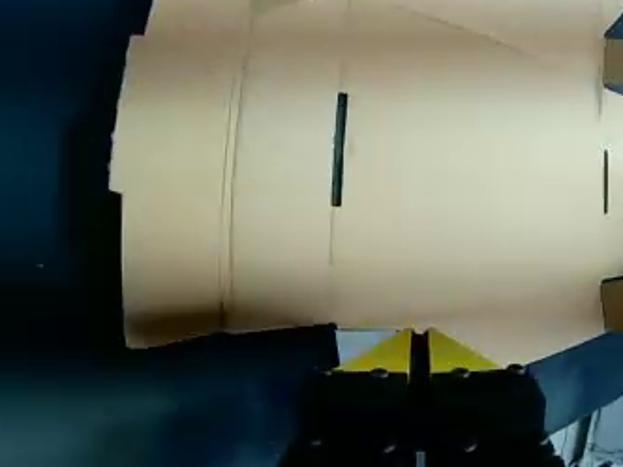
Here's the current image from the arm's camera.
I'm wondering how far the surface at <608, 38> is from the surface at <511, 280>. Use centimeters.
Approximately 19.0 cm
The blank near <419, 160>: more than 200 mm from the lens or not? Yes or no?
No
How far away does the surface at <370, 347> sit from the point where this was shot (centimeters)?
Approximately 15.9 cm
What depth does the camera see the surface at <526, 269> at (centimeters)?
Approximately 18.6 cm
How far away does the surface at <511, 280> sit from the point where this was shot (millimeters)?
Approximately 183 mm
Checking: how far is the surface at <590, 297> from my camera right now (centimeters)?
Approximately 20.6 cm
